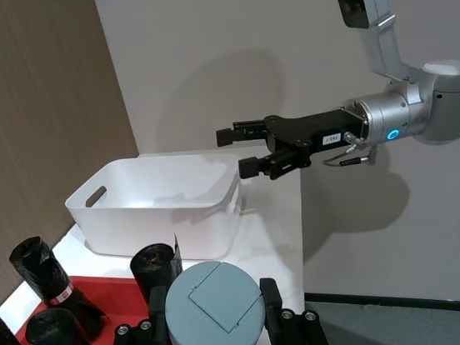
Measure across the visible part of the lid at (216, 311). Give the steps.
Actual size ≈ 4.9 cm
Endpoints: (166, 316), (264, 308)
Size in the image = sqrt((264 - 166)^2 + (316 - 308)^2) = 98 px
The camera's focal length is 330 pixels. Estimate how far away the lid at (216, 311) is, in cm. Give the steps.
Distance from the camera = focal length * actual size / size in the image = 330 * 4.9 / 98 = 16.5 cm
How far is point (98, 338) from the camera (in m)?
0.45
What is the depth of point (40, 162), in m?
0.66
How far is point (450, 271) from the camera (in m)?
1.08
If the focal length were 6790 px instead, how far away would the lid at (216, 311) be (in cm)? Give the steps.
Distance from the camera = focal length * actual size / size in the image = 6790 * 4.9 / 98 = 339.5 cm
